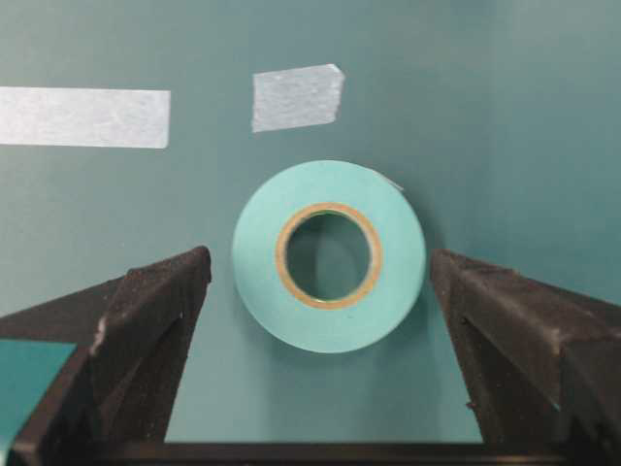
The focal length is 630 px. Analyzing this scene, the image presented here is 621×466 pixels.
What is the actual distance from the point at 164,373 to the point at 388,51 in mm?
116

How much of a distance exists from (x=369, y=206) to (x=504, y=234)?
4.2 cm

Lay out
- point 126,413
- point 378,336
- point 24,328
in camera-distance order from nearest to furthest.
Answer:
point 24,328 → point 126,413 → point 378,336

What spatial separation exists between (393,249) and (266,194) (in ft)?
0.13

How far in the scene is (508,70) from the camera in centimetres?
18.7

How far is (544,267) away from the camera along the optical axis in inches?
7.25

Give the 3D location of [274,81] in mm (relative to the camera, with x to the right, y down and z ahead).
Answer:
(-10, -48, 189)

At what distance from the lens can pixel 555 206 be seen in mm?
185

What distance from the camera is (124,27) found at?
0.19 meters

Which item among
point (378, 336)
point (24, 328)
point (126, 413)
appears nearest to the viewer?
point (24, 328)

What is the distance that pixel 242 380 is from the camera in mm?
186

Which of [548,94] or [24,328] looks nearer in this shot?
[24,328]

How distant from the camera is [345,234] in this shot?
187 mm

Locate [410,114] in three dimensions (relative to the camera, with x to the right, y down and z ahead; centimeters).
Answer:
(3.1, -3.8, 18.7)

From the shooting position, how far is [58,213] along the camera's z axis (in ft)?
0.62

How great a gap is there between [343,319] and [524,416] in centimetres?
6.4

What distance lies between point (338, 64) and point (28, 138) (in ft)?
0.32

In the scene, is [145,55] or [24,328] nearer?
[24,328]

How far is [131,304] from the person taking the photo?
0.11 m

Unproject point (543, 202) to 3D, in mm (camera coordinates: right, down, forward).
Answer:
(69, -12, 185)

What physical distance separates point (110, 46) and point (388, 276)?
0.11 metres

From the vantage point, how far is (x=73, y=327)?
95mm
